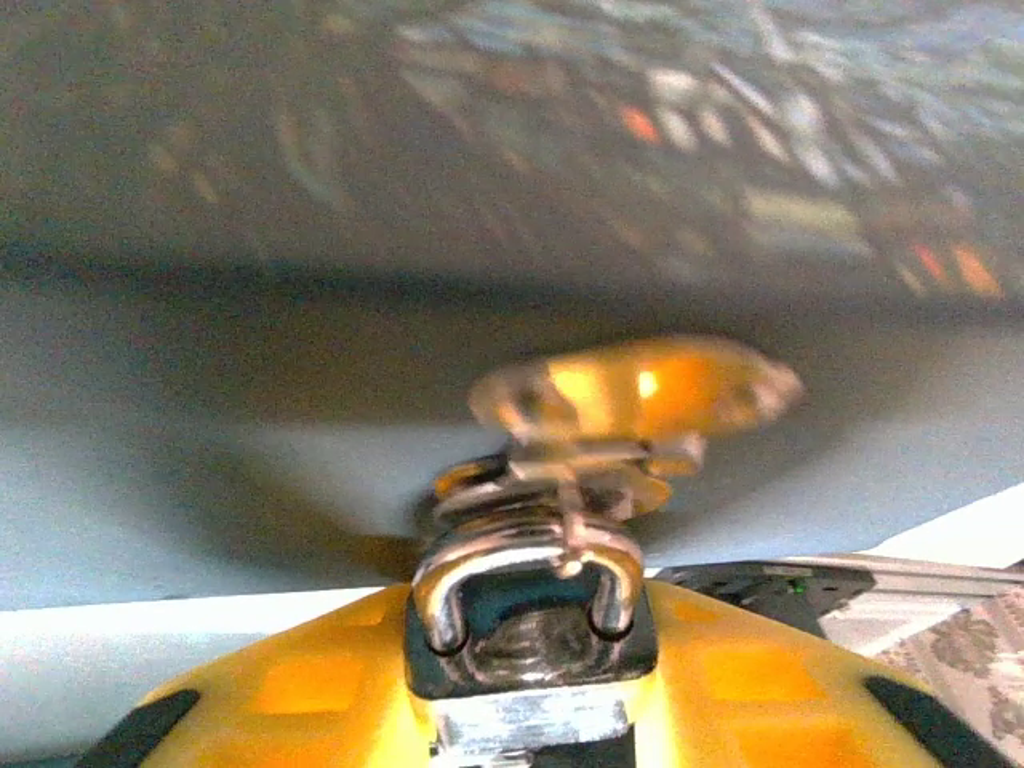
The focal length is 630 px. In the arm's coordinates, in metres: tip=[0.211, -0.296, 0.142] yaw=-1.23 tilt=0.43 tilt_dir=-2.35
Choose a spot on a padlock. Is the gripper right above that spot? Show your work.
Padlock: pixel (528, 618)
Spot straight below the gripper: (428, 157)
Gap right in the picture ≈ -0.002 m
Gap up in the picture ≈ 0.023 m, after correcting for the viewing angle (in raw pixels, the point is below the landing spot)
Picture right, in the arm's axes = (cos(yaw), sin(yaw)) = (cos(-1.23), sin(-1.23)) = (0.334, -0.942)
Picture up, in the arm's axes = (-sin(yaw), cos(yaw)) = (0.942, 0.334)
Move = gap right × picture right + gap up × picture up = -0.002 × (0.334, -0.942) + 0.023 × (0.942, 0.334) = (0.021, 0.010) m
Target = tip + move = (0.211, -0.296) + (0.021, 0.010) = (0.232, -0.286) m
Length of the move = √(0.021² + 0.010²) = 0.023 m
Lined up (within 0.02 m)? 0.023 ≥ 0.02, so no
